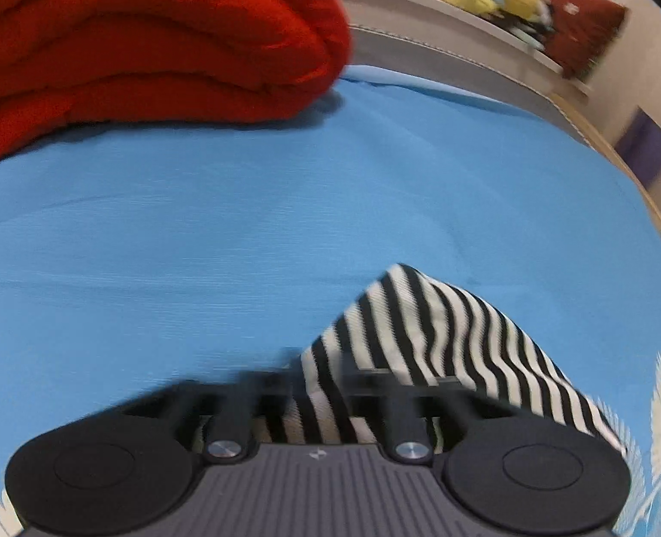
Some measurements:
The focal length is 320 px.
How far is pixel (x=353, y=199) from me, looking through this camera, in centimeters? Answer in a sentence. The depth of pixel (x=353, y=199) is 25.3 cm.
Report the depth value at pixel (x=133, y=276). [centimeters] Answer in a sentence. Relative to the camera, pixel (x=133, y=276) sits at a depth of 17.8 cm.
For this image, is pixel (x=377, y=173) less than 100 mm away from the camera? No
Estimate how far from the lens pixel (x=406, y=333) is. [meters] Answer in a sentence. From where the picture was taken, pixel (x=406, y=333) is about 0.178 m away.
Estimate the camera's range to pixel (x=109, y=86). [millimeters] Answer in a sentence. From where the picture was taken, pixel (x=109, y=86) is about 202 mm away.
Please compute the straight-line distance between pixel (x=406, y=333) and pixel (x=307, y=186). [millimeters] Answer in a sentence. The segment joining pixel (x=406, y=333) and pixel (x=307, y=186) has a length of 141 mm.
